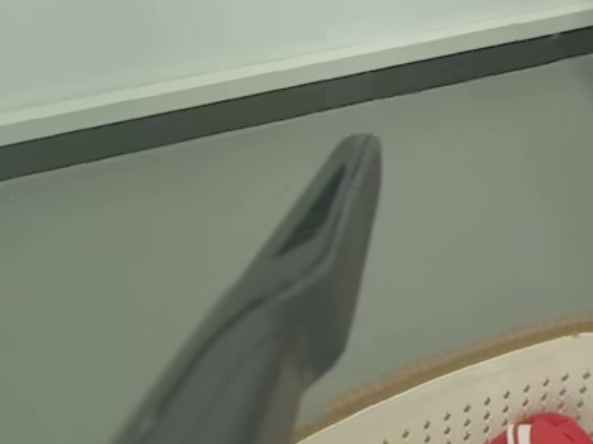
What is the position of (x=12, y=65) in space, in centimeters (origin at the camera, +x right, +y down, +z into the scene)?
(-21.2, -12.4, 63.0)

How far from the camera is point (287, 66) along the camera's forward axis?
0.668 meters

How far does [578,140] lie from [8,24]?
487 millimetres

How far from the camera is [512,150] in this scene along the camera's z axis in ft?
2.178

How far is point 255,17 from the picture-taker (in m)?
0.634

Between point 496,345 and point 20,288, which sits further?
point 20,288

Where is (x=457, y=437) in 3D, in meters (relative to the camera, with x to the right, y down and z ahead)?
(0.095, 0.129, 0.439)

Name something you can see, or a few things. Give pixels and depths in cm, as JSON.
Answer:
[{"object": "cream perforated basket", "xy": [473, 422], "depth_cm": 43.4}]

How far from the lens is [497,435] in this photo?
45.3 cm

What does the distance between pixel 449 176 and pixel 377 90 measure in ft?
0.400

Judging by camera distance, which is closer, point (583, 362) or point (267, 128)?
point (583, 362)

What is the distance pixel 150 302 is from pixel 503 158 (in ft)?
1.050

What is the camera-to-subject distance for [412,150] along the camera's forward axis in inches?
26.68

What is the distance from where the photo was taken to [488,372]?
16.12 inches

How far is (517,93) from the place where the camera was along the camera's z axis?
27.98 inches

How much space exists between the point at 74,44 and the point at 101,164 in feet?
0.391

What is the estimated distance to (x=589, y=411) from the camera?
1.459 feet

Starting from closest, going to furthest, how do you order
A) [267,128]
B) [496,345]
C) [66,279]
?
1. [496,345]
2. [66,279]
3. [267,128]
